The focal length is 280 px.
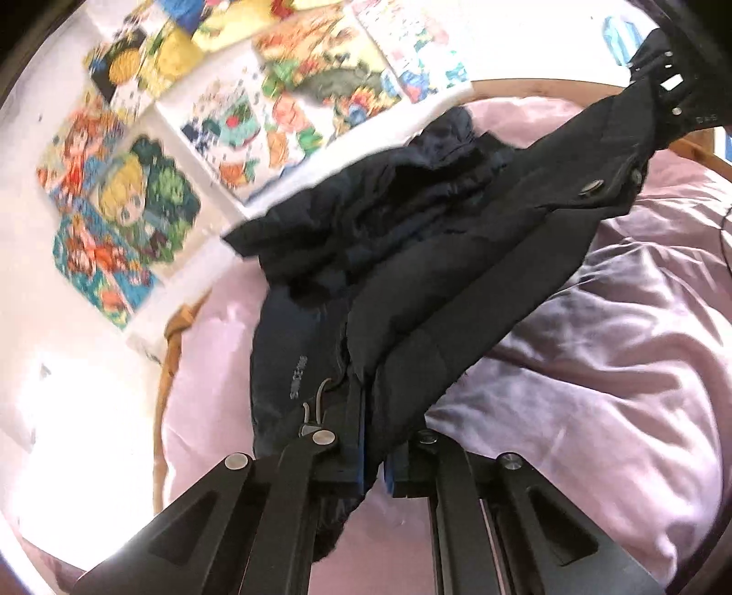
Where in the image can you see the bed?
[617, 366]

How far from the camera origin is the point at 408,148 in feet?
1.26

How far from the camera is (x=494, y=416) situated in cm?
16.3

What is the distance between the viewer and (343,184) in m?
0.37

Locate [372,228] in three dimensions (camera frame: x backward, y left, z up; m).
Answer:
(-0.362, -0.006, 0.104)

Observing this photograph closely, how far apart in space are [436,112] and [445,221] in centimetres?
56.1

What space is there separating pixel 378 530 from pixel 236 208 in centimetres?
68.4

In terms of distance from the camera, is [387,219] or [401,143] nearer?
[387,219]

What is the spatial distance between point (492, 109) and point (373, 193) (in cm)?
40.0

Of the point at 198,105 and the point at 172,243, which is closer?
the point at 198,105

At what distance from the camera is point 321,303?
33.3cm

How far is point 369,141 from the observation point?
25.35 inches

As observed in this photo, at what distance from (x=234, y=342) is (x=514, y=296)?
331 millimetres

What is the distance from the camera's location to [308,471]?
0.06 m

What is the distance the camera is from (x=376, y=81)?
1.819ft

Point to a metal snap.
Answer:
(590,186)

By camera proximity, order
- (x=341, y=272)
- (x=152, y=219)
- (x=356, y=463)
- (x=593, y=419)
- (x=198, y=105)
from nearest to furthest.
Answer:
(x=356, y=463) → (x=593, y=419) → (x=341, y=272) → (x=198, y=105) → (x=152, y=219)

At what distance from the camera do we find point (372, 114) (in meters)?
0.61

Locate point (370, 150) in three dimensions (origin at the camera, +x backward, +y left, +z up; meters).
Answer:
(-0.659, -0.006, 0.416)

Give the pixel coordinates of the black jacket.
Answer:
(411, 256)
